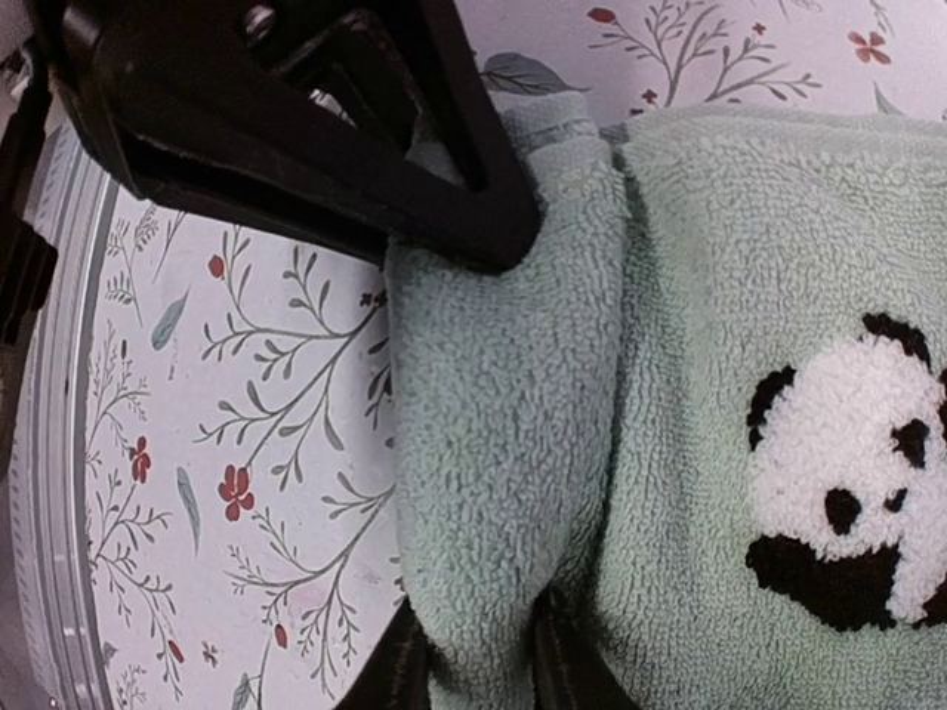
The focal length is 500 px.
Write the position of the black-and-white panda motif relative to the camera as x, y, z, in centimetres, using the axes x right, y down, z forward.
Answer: (6.5, 1.3, 7.1)
